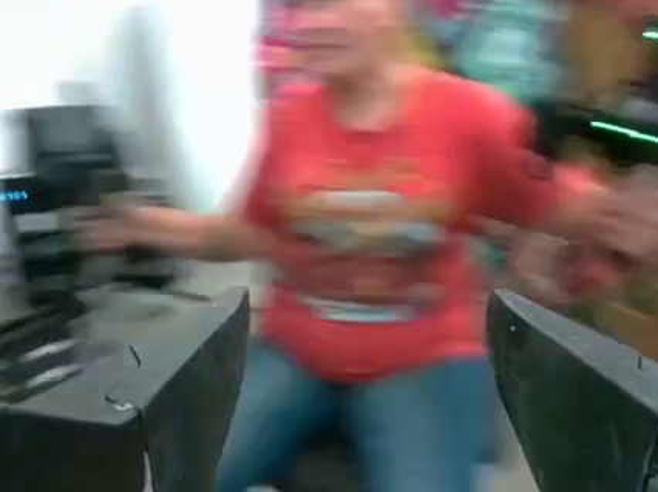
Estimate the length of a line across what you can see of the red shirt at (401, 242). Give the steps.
Physical size ≈ 39.6 cm
Edges: (390, 124), (414, 365)
Apparent size = √((414 - 390)² + (365 - 124)²) = 242 px
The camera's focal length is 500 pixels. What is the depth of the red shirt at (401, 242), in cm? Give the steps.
Depth = focal length · physical size / apparent size = 500 · 39.6 / 242 = 81.8 cm
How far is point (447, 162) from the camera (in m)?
0.755
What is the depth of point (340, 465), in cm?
88.3
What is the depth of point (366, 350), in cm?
82.5
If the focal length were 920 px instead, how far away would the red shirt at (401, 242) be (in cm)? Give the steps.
Depth = focal length · physical size / apparent size = 920 · 39.6 / 242 = 150.5 cm
